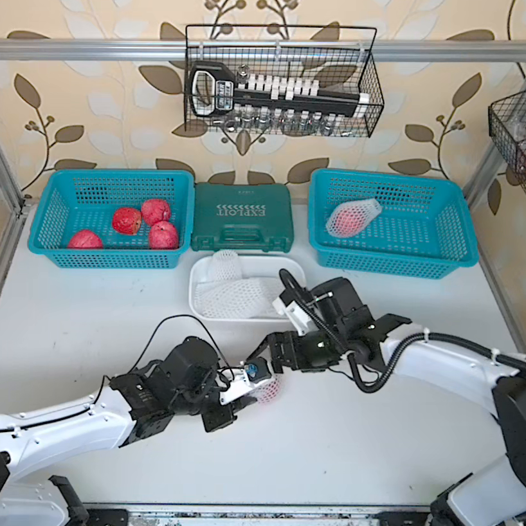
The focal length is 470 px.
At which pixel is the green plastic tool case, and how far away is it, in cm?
(226, 217), 114.0 cm
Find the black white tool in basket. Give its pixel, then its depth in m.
(252, 99), 0.859 m
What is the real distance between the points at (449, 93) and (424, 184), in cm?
21.9
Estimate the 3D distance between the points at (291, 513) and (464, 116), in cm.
90.0
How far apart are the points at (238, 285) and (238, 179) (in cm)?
38.3
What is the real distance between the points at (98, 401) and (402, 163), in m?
0.936
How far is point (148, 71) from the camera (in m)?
0.986
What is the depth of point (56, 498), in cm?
63.8
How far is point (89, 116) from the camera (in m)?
1.072
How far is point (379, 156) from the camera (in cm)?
116.0
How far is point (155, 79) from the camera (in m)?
1.004
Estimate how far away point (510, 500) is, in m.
0.544
